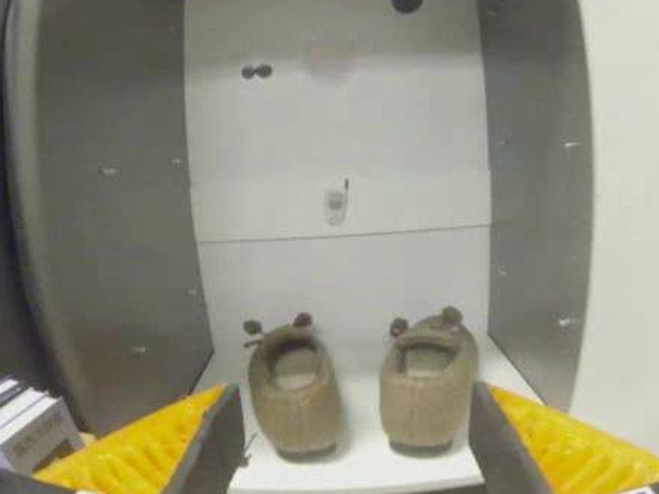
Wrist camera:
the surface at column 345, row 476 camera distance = 33.7 cm
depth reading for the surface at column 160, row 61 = 43.1 cm
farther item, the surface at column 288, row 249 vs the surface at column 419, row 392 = the surface at column 288, row 249
